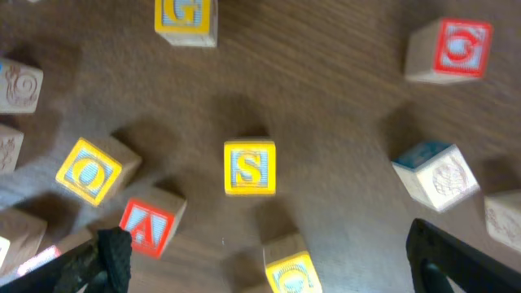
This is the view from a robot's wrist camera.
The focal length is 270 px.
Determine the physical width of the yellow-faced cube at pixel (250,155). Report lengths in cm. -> 3.0 centimeters
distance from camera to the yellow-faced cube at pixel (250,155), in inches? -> 6.2 inches
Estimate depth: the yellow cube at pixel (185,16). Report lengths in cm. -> 14.7 centimeters
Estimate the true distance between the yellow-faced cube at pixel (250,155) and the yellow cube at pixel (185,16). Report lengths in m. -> 0.086 meters
